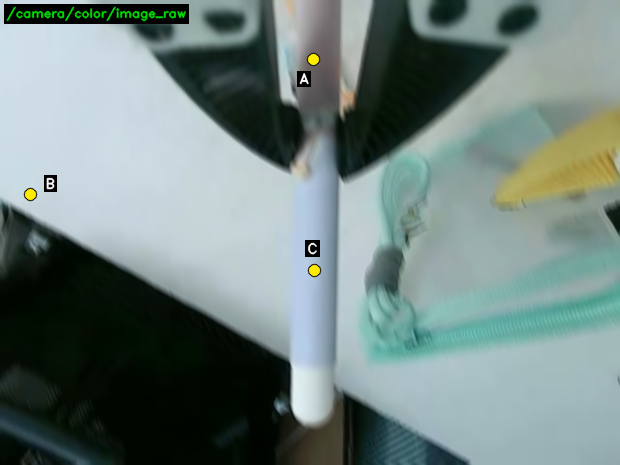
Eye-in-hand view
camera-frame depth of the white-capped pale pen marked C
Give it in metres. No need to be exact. 0.13m
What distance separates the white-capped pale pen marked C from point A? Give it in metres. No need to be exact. 0.07m
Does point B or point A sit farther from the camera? Point B
